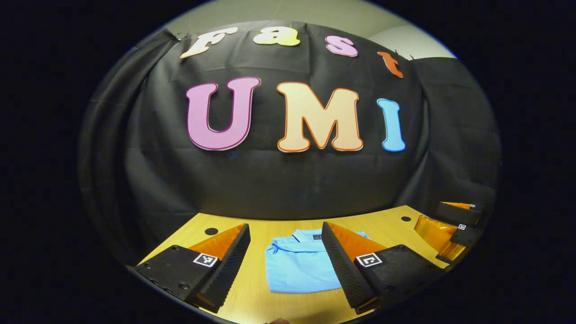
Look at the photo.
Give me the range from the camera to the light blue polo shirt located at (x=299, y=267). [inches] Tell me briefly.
Looking through the camera, the light blue polo shirt located at (x=299, y=267) is about 10.5in away.
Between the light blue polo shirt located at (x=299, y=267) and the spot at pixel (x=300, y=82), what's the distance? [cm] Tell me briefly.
The light blue polo shirt located at (x=299, y=267) and the spot at pixel (x=300, y=82) are 68.3cm apart.
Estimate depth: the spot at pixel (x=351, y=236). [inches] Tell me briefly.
The distance between the lens and the spot at pixel (x=351, y=236) is 4.0in.
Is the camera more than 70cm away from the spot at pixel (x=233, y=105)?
Nope
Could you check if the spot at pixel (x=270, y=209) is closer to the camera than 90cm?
Yep
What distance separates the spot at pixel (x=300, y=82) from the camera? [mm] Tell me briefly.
The spot at pixel (x=300, y=82) appears at a camera distance of 473mm.
